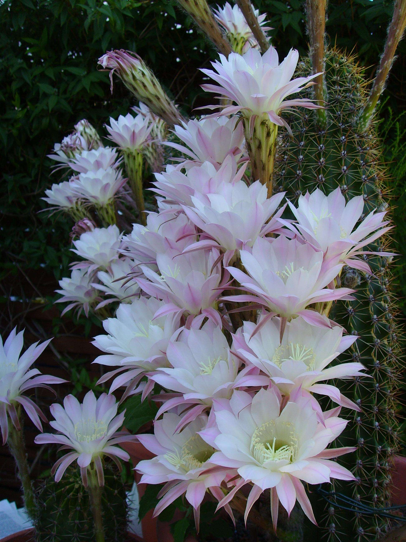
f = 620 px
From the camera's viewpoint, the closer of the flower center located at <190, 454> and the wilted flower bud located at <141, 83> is the flower center.
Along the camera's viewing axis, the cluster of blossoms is 589 millimetres out.
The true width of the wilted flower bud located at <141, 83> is 34 millimetres.
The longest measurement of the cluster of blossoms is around 450 millimetres.
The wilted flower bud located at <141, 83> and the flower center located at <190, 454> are 437 millimetres apart.
